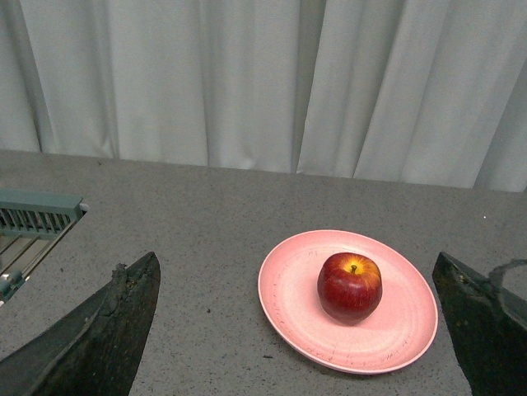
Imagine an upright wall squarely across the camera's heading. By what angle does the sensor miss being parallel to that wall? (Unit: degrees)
32
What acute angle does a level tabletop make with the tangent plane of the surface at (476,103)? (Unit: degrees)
88
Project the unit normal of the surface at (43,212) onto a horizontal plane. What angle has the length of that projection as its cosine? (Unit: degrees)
2
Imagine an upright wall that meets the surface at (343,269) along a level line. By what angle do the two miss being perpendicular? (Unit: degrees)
8
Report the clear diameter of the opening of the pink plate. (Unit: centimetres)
21.7
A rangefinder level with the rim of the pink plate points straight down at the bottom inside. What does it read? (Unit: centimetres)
2.3
